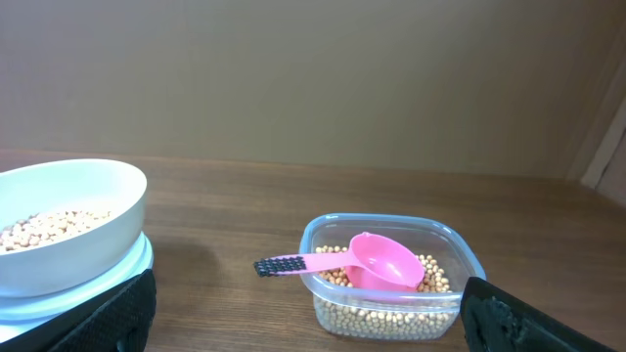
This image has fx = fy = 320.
How far does the scale at (26, 312) sit to either side of the jaws?
Left 22.9 centimeters.
Along the gripper's forward direction, how far do the fingertips have left to the scale at (26, 312)?
Approx. 11.2 centimeters.
my fingertips and the white bowl at (83, 184): how far apart?
Approx. 37.2 centimeters.
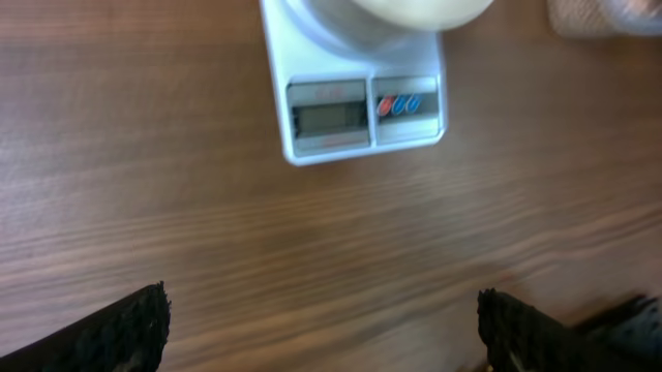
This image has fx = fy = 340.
How far does the scale at (362, 94) sit to either side of the jaws?
Right 2.5 centimeters.
Along the gripper's forward direction, how far do the fingertips have left to the scale at (362, 94)?
Approx. 20.6 centimeters.
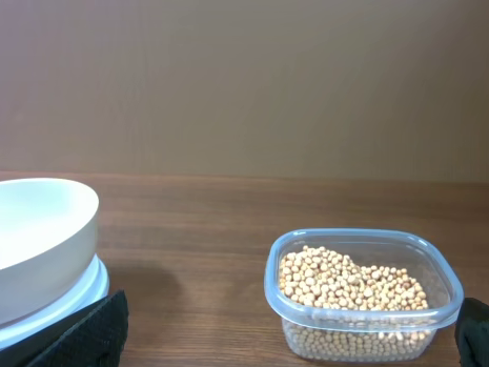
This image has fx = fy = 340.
How far does the bowl at (28, 226) sit to either side of the jaws?
Left 28.0 centimeters.
Along the gripper's forward direction, how far do the fingertips have left to the bowl at (28, 226)?
Approx. 23.4 centimeters.
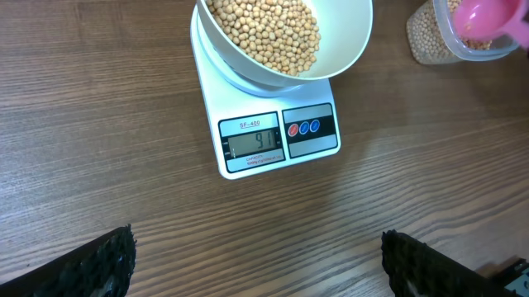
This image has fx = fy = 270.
How far does the smooth white bowl at (344, 16) sit to either side of the jaws?
Right 8.2 centimeters.
Along the gripper's forward direction, how far do the fingertips have left to the smooth white bowl at (344, 16)?
Approx. 24.0 centimeters.
